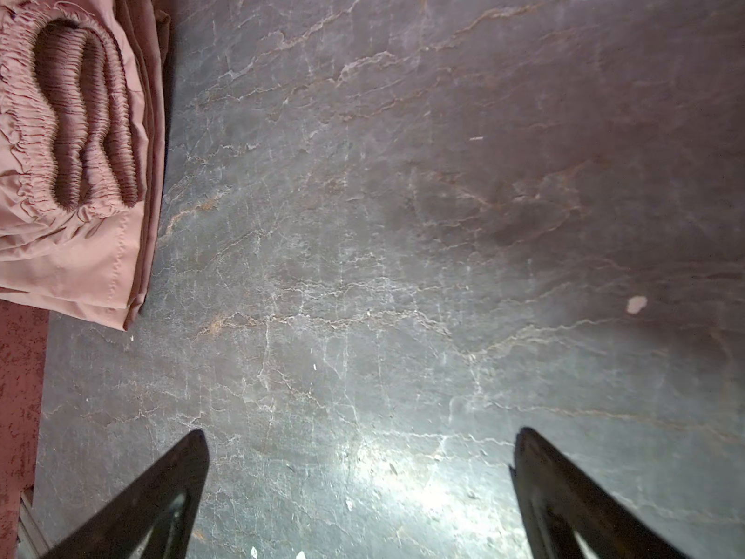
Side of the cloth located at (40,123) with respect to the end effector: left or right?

Left, judging by the image.

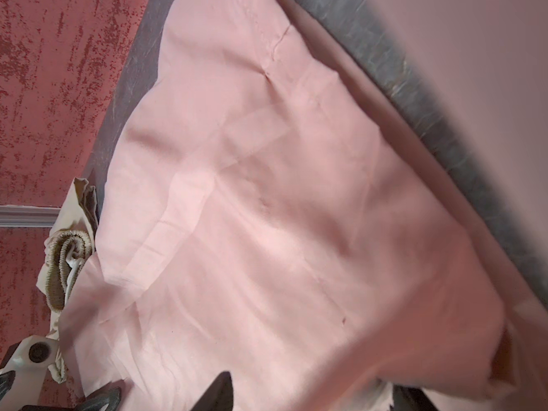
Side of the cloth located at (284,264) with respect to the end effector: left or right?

Left, judging by the image.

